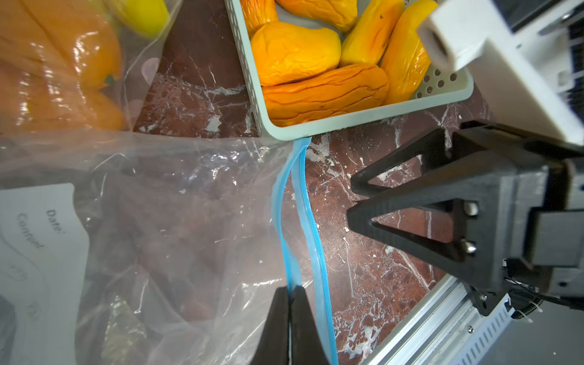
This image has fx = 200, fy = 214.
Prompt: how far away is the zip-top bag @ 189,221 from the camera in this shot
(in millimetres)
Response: 220

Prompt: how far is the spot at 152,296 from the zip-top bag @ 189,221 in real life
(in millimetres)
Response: 76

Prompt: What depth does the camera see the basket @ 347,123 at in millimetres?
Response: 190

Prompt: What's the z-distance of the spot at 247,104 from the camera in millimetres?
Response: 248

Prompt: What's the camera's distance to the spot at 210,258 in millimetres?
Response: 223

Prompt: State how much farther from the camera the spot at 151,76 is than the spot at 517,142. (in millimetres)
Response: 88

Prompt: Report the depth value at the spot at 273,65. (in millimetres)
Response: 211

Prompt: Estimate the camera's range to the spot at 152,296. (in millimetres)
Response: 206

